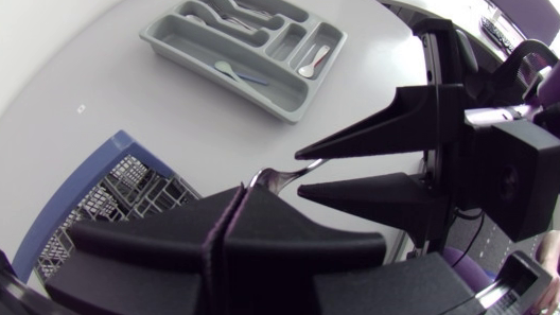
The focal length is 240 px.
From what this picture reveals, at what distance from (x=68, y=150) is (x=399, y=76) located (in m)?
0.719

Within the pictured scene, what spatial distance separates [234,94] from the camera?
408 millimetres

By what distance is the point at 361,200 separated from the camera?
12.1 centimetres

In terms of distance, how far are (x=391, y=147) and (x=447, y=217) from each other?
0.205ft

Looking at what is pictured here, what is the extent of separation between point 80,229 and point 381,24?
0.750 meters

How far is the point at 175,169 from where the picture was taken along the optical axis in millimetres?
343

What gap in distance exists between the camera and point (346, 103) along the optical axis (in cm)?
43.7

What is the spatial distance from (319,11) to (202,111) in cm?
43.0

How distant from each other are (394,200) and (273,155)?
0.271 metres

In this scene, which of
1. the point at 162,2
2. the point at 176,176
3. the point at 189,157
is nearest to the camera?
the point at 176,176

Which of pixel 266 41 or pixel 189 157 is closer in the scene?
pixel 189 157

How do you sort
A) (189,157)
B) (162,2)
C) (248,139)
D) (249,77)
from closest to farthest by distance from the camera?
1. (189,157)
2. (248,139)
3. (249,77)
4. (162,2)

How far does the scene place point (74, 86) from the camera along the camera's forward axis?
0.364m

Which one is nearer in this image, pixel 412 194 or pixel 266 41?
pixel 412 194

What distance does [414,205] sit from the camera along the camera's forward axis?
0.111 meters

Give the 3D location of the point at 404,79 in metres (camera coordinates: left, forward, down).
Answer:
(-0.301, 0.496, -0.175)

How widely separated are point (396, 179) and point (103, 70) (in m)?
0.552

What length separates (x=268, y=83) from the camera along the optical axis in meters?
0.425

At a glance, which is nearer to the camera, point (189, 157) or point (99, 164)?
point (99, 164)

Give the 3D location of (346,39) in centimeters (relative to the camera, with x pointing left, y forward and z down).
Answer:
(-16.7, 51.7, -27.9)

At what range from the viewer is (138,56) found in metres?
0.414

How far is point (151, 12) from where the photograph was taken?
18.74 inches

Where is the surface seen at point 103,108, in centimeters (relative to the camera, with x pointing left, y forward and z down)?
(33.3, 35.8, -8.3)
